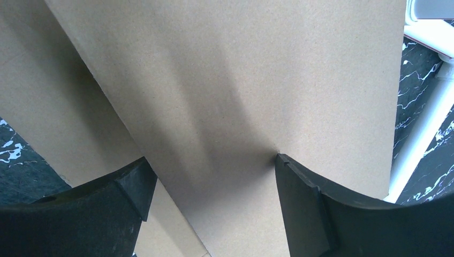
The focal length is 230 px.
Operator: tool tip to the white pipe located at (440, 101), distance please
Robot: 12.3in in a straight line.
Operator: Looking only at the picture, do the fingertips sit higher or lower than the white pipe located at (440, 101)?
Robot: In the picture, the fingertips appear lower than the white pipe located at (440, 101).
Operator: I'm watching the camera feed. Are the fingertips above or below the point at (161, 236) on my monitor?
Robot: The fingertips appear above the point at (161, 236) in the image.
